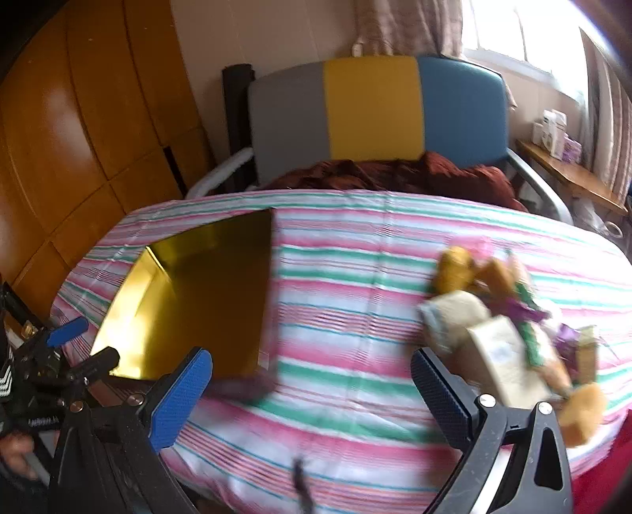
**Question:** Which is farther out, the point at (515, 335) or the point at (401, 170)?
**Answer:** The farther one is the point at (401, 170).

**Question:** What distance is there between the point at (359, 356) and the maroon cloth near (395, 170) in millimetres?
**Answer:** Around 707 millimeters.

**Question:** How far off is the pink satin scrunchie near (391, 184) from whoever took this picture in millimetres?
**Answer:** I can't answer that: there isn't a pink satin scrunchie in the photo.

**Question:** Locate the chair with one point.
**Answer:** (375, 111)

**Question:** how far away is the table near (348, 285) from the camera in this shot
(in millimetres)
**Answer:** The depth is 307 millimeters.

